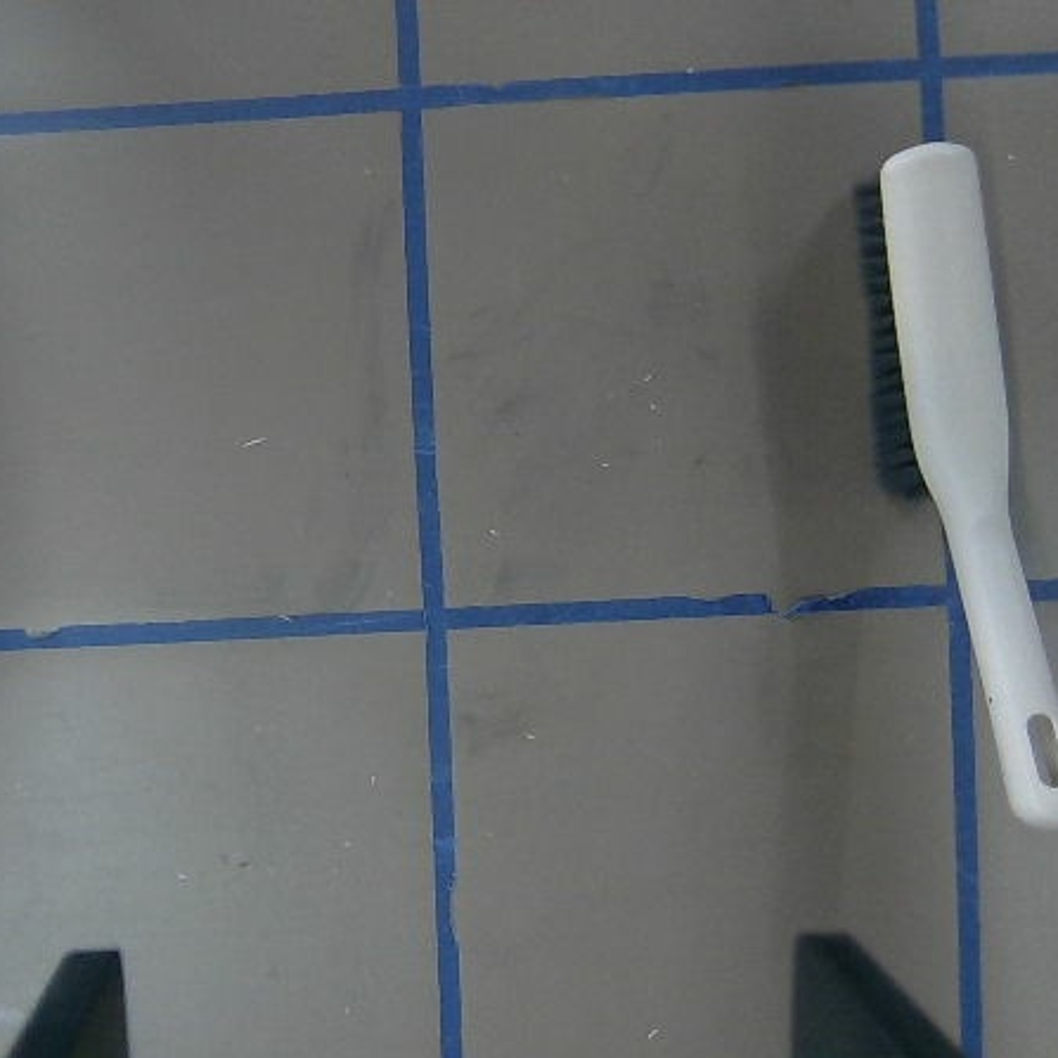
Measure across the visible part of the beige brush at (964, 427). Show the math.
True size: about 27.2 cm
Edge pixels: (917, 147), (1033, 826)
Size in pixels = sqrt((1033 - 917)^2 + (826 - 147)^2) = 689 px
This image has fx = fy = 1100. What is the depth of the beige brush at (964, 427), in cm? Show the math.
Distance from the camera = focal length * true size / size in pixels = 1100 * 27.2 / 689 = 43.4 cm
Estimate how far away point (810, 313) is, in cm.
49.4
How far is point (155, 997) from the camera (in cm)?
50.9
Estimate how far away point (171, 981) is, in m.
0.508
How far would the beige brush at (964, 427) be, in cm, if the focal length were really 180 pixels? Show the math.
Distance from the camera = focal length * true size / size in pixels = 180 * 27.2 / 689 = 7.1 cm
